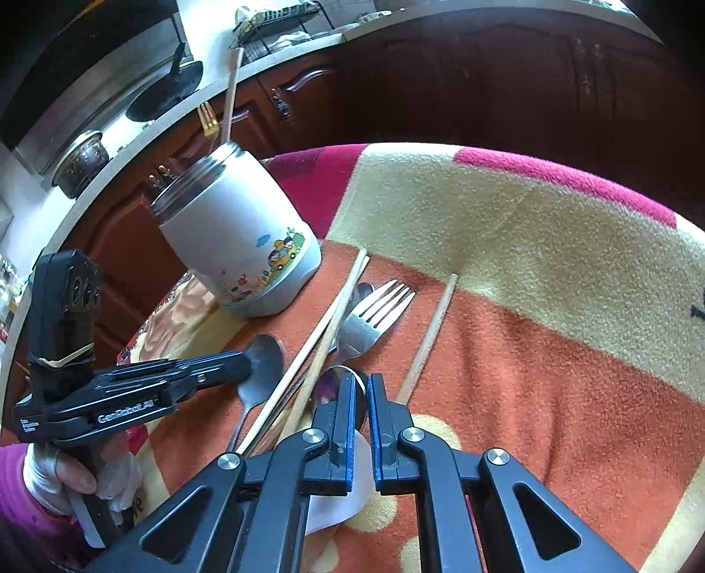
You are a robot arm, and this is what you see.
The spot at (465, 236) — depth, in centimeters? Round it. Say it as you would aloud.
sixteen centimetres
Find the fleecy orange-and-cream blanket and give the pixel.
(551, 353)
